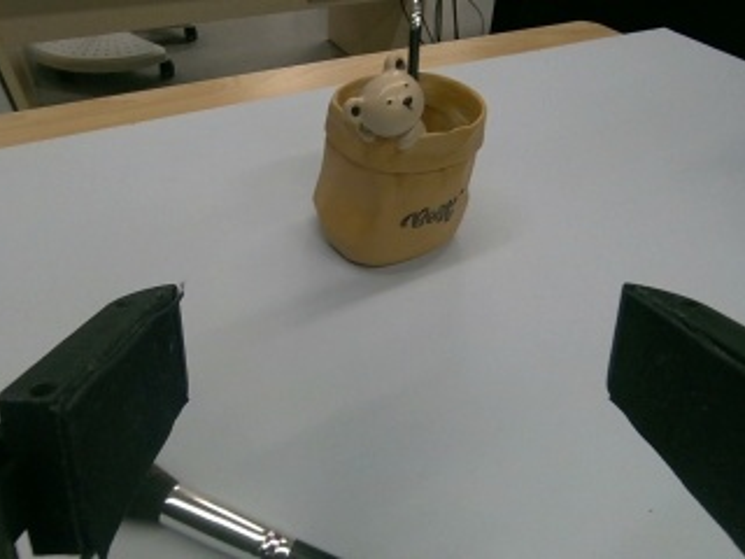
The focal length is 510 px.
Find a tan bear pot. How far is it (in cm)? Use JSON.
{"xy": [389, 192], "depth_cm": 24.0}
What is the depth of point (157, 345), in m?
0.083
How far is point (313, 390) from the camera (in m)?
0.219
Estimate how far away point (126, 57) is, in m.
1.641
